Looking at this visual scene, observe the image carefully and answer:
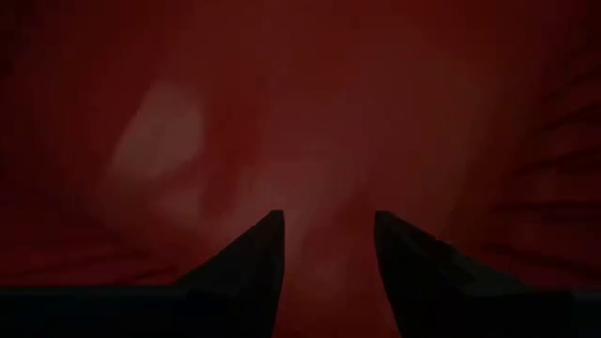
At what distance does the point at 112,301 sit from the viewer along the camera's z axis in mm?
35

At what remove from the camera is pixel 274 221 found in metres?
0.094

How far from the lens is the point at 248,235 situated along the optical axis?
83 mm

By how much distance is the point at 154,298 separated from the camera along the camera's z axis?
0.113 ft

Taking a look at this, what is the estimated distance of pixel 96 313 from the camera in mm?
35

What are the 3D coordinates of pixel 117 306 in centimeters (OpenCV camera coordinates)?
(-2.1, 1.6, 3.5)

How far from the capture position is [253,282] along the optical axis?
0.209 feet

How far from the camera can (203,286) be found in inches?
2.23

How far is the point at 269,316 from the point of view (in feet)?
0.266

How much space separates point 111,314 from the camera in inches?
1.40
